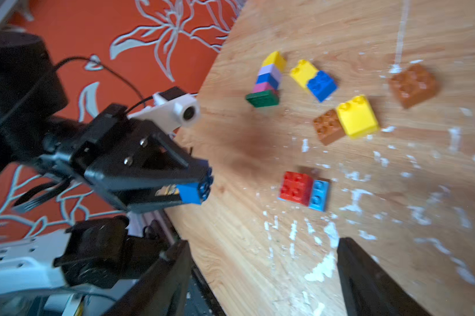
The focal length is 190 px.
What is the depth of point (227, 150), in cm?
39.7
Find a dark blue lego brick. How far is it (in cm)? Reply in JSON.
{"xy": [322, 86], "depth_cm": 27.6}
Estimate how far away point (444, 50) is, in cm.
20.9
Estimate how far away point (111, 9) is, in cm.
56.1
